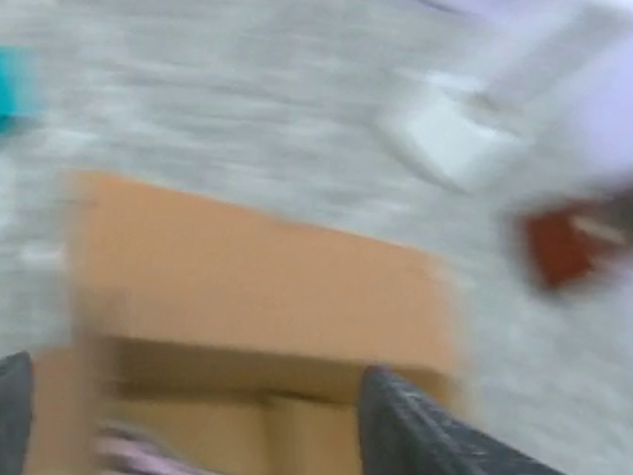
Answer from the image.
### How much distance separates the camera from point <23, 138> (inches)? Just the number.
18.7

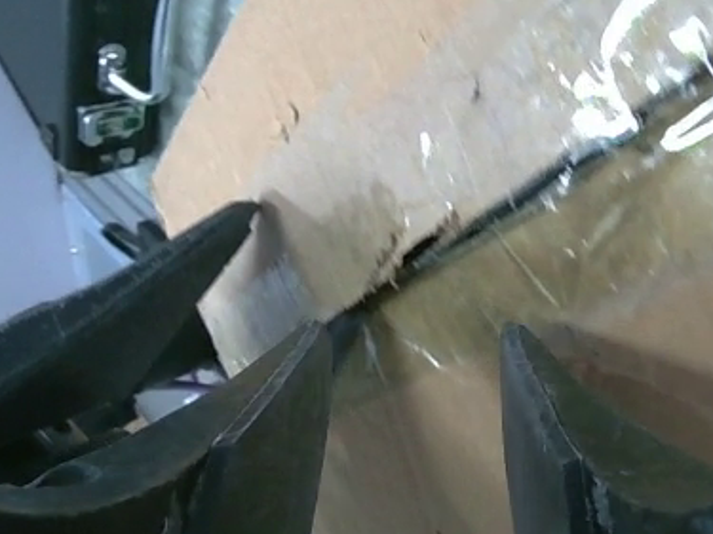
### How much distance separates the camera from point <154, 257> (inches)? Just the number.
7.5

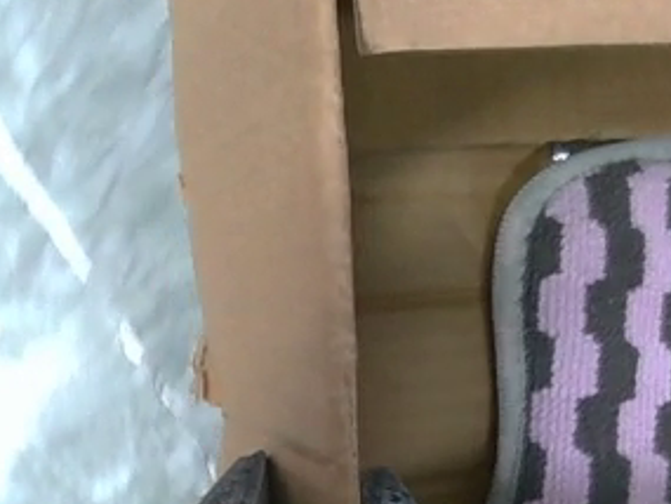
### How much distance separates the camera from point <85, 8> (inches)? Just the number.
9.4

